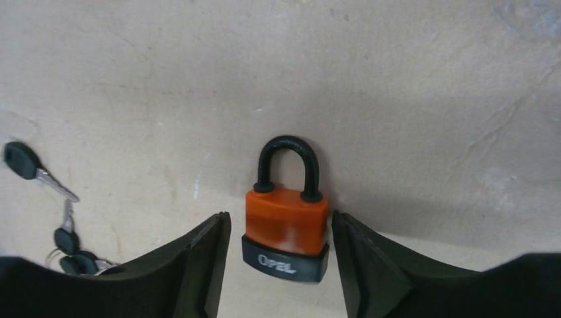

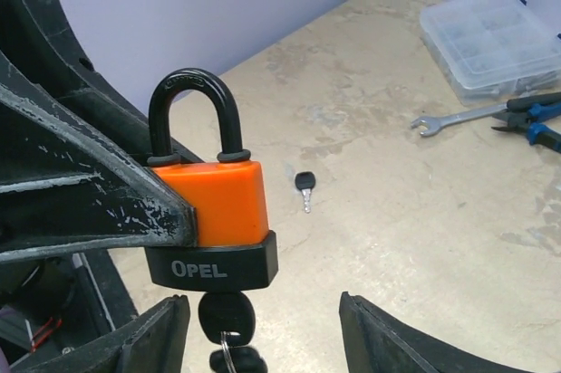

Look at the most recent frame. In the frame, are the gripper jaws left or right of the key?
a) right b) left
a) right
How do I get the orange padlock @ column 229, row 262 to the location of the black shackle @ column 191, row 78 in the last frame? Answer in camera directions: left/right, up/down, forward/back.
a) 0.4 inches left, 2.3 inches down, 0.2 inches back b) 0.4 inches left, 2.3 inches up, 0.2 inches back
b) 0.4 inches left, 2.3 inches up, 0.2 inches back
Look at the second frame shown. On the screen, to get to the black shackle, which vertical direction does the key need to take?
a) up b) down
a) up
